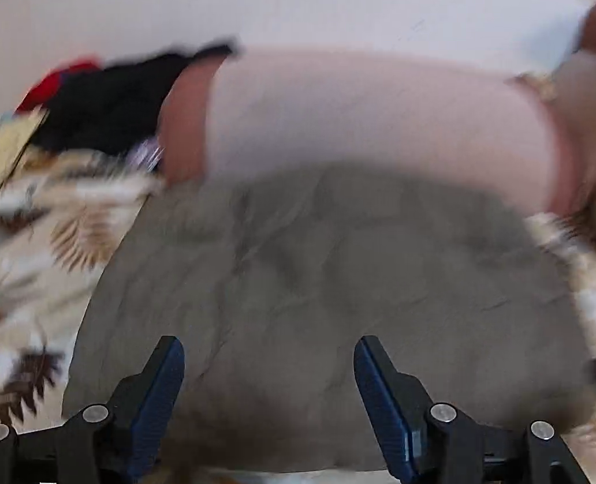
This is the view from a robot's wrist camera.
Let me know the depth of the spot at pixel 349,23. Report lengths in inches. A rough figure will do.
26 in from the camera.

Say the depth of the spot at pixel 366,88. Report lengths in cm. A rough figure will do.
Its depth is about 53 cm.

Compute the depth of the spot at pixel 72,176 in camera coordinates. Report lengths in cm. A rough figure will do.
About 53 cm from the camera.

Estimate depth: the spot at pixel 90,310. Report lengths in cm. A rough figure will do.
I'd estimate 29 cm.

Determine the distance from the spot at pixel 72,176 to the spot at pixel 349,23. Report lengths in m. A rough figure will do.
Best guess: 0.64 m.

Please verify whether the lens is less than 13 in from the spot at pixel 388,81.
No.

